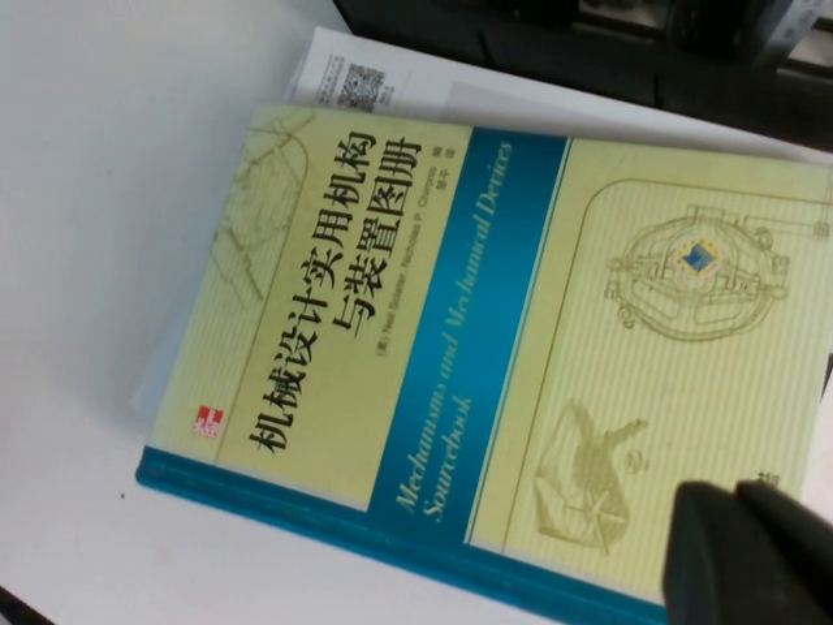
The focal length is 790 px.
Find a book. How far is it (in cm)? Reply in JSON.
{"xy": [470, 341], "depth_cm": 33.3}
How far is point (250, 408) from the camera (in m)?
0.351
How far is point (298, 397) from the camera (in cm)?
34.6
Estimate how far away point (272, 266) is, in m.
0.366
